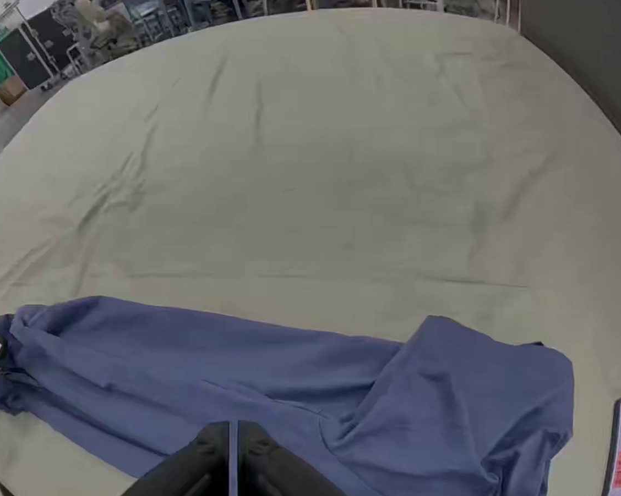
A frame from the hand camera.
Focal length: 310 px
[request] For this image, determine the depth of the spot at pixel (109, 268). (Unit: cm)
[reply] 35.4 cm or so.
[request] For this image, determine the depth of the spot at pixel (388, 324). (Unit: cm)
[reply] 28.4 cm or so.
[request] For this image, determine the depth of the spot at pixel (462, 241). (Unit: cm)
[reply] 33.2 cm or so.
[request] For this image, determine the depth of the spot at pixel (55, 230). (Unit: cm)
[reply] 42.3 cm or so.
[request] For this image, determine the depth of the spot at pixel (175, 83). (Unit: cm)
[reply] 69.9 cm or so.
